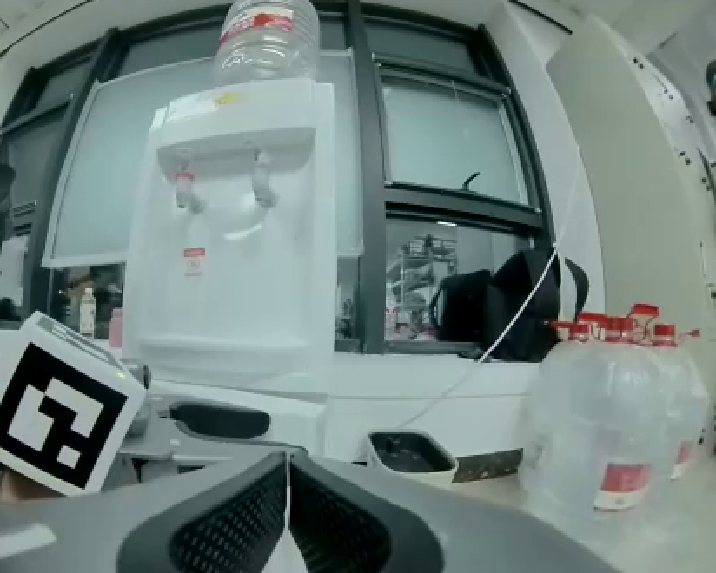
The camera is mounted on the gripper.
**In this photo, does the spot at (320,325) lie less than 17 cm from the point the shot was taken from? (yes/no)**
No

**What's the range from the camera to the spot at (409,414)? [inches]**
27.5 in

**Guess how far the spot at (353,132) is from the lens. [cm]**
116.5 cm

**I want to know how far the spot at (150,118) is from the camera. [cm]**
99.6 cm

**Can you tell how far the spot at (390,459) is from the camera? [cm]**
60.7 cm

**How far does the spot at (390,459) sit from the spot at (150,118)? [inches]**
70.6 in

